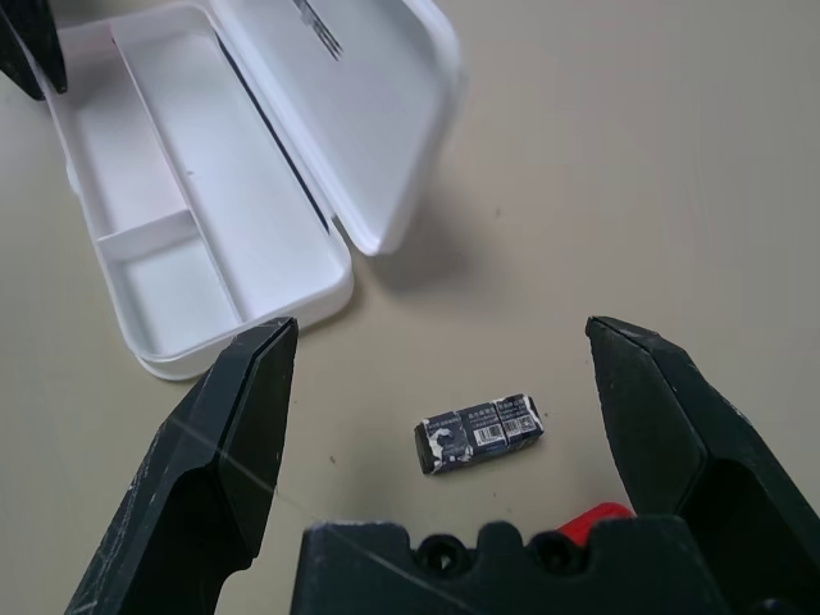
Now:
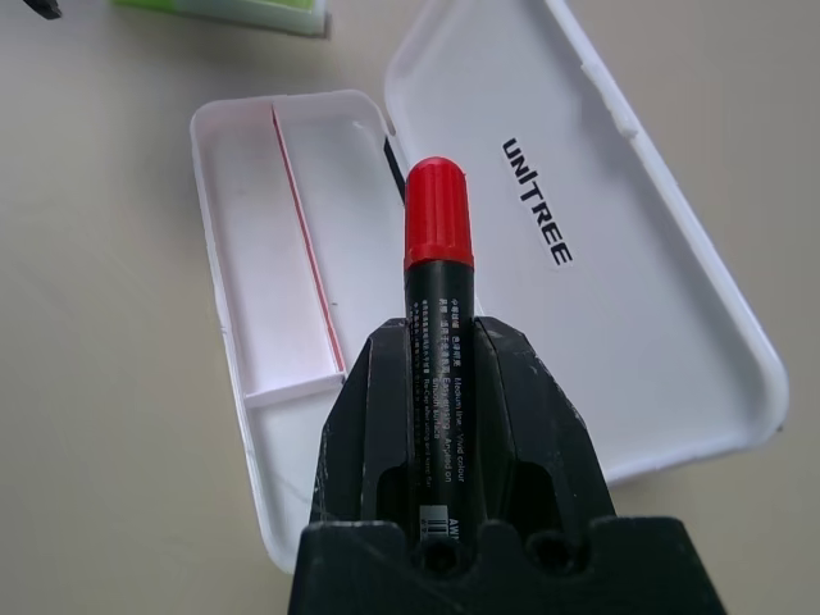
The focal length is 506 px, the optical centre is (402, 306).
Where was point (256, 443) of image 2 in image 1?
[124, 282]
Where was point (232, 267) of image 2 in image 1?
[87, 156]
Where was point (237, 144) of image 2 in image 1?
[83, 66]
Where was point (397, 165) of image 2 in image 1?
[230, 55]
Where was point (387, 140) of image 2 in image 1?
[217, 34]
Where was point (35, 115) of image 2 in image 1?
out of view
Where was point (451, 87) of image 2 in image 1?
out of view
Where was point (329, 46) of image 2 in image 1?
out of view
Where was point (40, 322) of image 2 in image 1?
out of view
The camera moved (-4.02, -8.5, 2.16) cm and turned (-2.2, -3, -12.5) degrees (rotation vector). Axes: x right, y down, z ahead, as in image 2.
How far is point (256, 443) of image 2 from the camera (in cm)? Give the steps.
In image 1: (124, 282)
Lens distortion: small
Without the rotation = (124, 282) rotated by (2.2, 3, 12.5) degrees = (170, 208)
Shift in y = 208 - 443 = -235 px
Pixels from centre = 208 - 306 = -98 px
Depth = (focal length * move down - pixels from centre * move ahead) / shift = (506 * (-8.5) - (-98) * 2.16) / (-235) = (-4301 - (-211.68)) / (-235) = -4089.32 / (-235) = 17.4 cm
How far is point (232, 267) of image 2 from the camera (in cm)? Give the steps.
In image 1: (87, 156)
Lens distortion: small
Without the rotation = (87, 156) rotated by (2.2, 3, 12.5) degrees = (159, 78)
Shift in y = 78 - 267 = -189 px
Pixels from centre = 78 - 306 = -228 px
Depth = (focal length * move down - pixels from centre * move ahead) / shift = (506 * (-8.5) - (-228) * 2.16) / (-189) = (-4301 - (-492.48)) / (-189) = -3808.52 / (-189) = 20.2 cm
